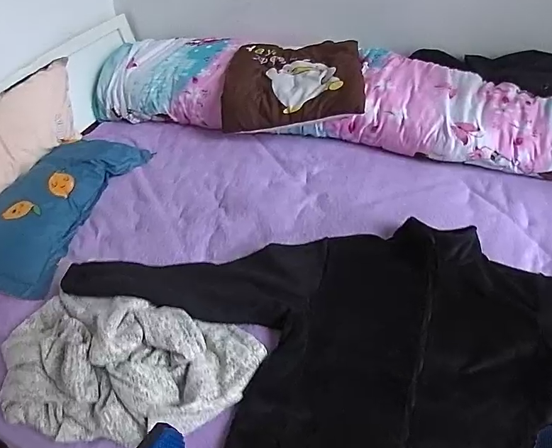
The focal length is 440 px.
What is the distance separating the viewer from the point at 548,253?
0.872 m

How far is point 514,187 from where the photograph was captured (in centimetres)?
106.7

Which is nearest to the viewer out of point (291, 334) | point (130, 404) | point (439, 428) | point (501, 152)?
point (439, 428)

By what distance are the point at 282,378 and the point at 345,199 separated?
1.757ft

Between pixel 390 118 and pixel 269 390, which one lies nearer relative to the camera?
pixel 269 390

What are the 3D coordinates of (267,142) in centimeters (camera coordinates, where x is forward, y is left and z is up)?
(135.0, 3.3, 25.5)

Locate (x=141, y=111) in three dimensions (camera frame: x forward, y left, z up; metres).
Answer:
(1.516, 0.501, 0.422)

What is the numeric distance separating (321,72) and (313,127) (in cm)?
17.6

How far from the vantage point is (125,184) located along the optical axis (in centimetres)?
127.3

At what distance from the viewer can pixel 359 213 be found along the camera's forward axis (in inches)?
41.25

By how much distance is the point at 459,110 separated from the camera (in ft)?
3.691

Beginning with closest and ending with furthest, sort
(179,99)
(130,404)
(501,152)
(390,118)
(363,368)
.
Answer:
1. (130,404)
2. (363,368)
3. (501,152)
4. (390,118)
5. (179,99)

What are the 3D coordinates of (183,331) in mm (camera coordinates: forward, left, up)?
(716, 162, -176)

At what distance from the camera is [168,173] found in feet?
4.210

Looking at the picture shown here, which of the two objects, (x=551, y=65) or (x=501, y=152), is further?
(x=551, y=65)

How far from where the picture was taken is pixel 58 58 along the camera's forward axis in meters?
1.338

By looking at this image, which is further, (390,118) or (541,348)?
(390,118)

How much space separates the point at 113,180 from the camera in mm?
1302

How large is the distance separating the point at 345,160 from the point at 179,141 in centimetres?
56.4

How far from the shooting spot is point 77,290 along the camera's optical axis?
82.8 centimetres

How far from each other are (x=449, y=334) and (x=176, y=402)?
0.504 meters

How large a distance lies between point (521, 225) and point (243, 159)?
79.9 centimetres

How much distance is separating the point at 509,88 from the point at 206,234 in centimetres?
98.3
